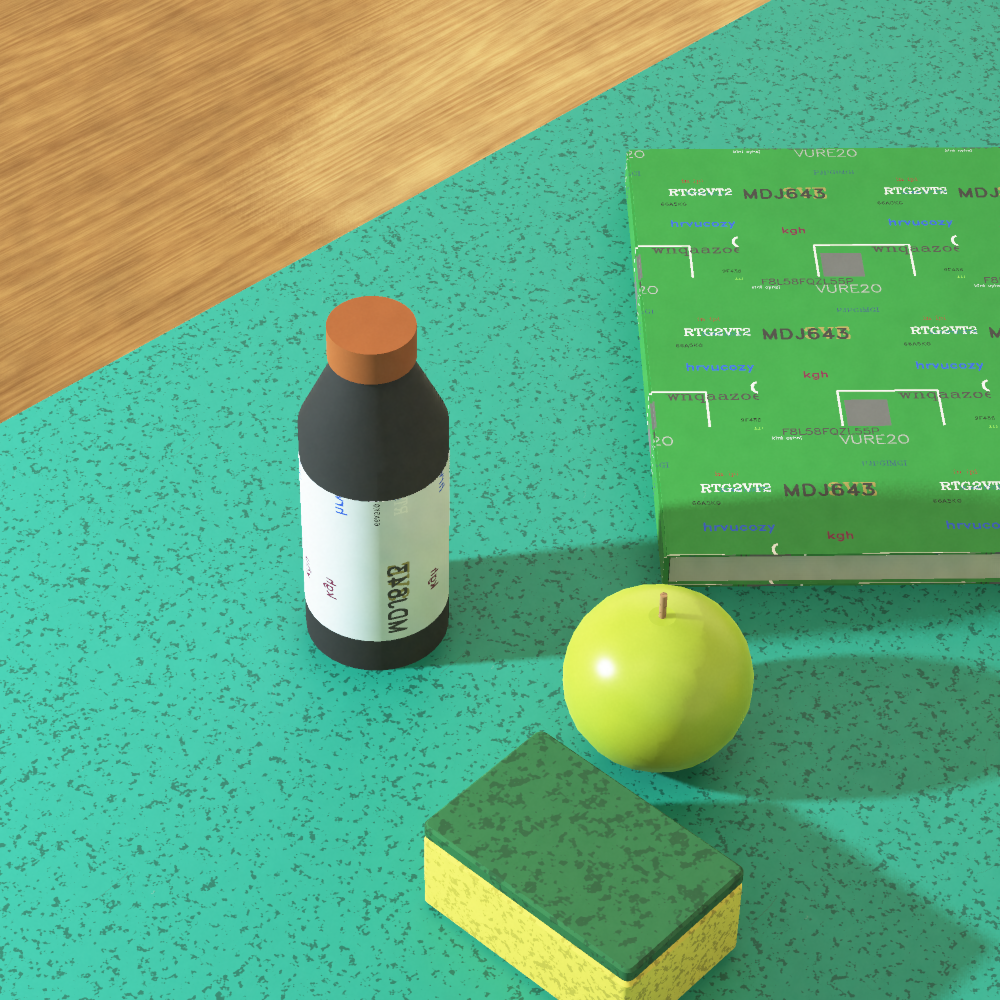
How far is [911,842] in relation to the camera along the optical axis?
3.379 ft

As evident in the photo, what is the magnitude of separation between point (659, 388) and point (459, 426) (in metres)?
0.08

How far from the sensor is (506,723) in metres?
1.07

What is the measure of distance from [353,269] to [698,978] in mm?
383

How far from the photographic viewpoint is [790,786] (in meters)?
1.05

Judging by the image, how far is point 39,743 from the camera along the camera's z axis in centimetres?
105.7

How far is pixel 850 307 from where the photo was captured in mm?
1208

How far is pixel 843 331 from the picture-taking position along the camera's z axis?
1.20m

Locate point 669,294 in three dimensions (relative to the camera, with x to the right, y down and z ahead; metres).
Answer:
(0.067, -0.081, 1.213)

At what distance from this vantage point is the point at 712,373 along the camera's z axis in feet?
3.87

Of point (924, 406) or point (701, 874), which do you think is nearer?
point (701, 874)

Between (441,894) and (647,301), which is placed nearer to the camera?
(441,894)

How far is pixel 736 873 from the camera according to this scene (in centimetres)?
96.8

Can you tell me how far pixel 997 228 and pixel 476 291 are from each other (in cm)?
21.4

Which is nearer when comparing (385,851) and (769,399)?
(385,851)

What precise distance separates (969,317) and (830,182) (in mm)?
99

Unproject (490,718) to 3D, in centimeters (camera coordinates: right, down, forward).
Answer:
(-0.3, 7.6, 106.9)
